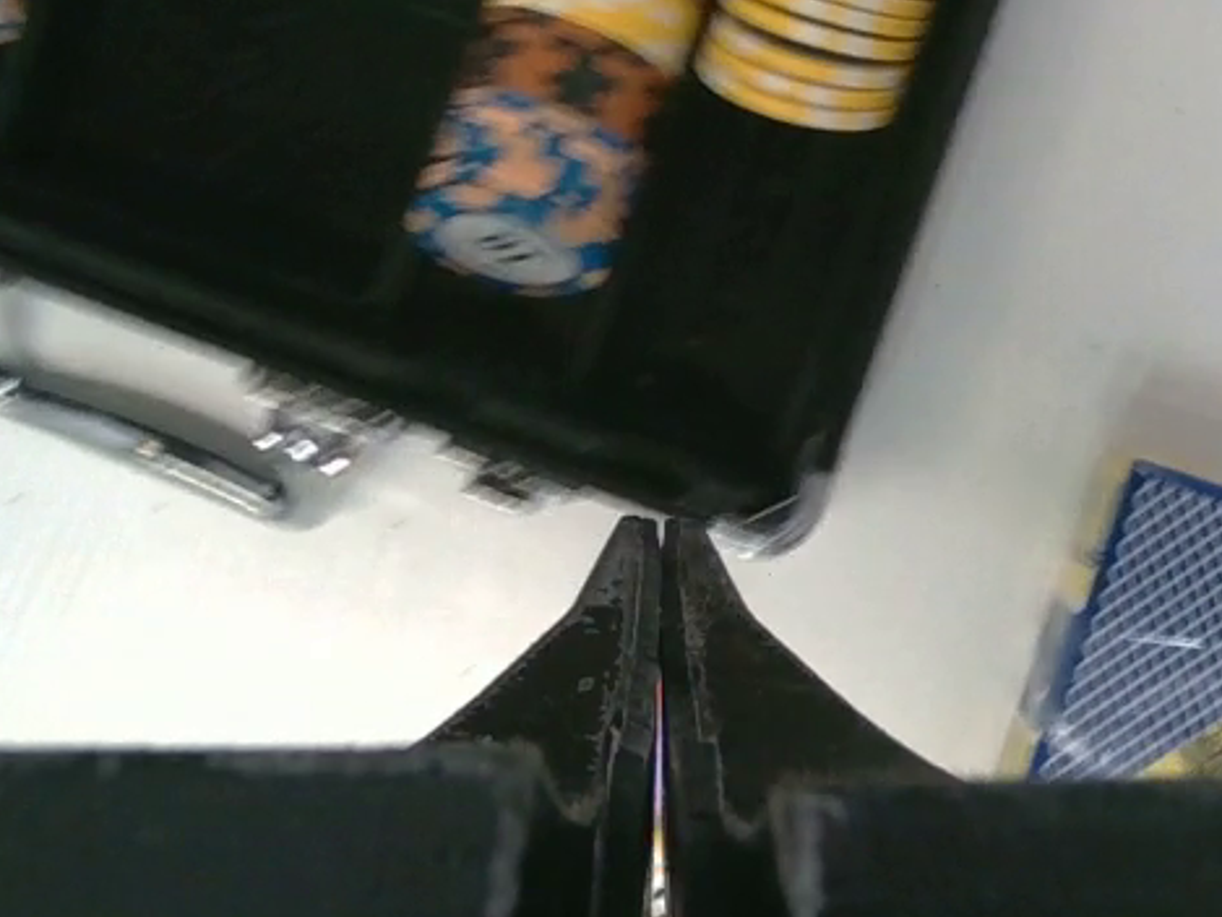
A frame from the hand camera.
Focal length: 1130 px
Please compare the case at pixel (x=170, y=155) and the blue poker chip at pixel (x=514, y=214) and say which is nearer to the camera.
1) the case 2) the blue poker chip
2)

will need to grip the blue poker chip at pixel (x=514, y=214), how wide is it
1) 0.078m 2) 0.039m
2)

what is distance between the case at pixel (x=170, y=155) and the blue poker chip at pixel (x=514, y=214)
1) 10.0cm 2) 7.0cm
1)

